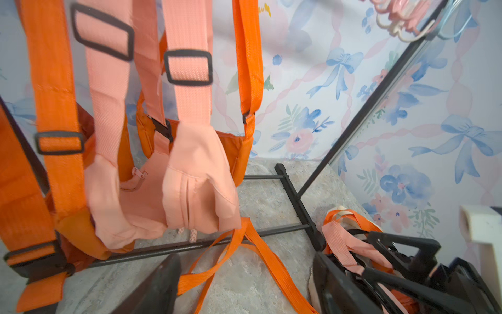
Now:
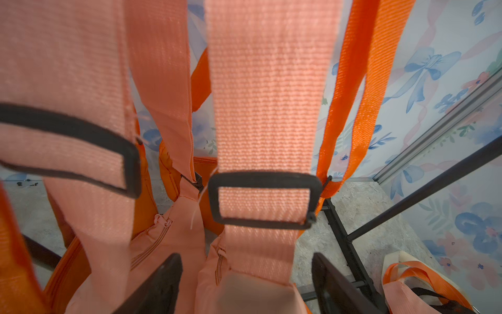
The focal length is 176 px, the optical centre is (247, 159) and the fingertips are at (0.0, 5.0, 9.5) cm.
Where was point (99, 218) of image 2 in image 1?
[108, 78]
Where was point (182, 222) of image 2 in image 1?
[156, 174]
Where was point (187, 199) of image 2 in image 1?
[159, 154]
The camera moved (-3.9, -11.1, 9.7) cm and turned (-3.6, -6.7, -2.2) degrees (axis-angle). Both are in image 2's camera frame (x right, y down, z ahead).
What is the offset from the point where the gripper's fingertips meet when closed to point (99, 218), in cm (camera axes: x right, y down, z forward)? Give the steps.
Match in image 1: (108, 78)
Lens distortion: small, but non-square pixels can throw off triangulation
Estimated depth ≈ 8.0 cm
Right of the camera ≈ -6.8 cm
Down from the camera ≈ 2.5 cm
From the fingertips = (right, down, depth) − fingertips = (-6.8, 2.5, 8.0) − (0.0, 5.0, 9.5) = (-6.8, -2.5, -1.5) cm
Between the fingers? no
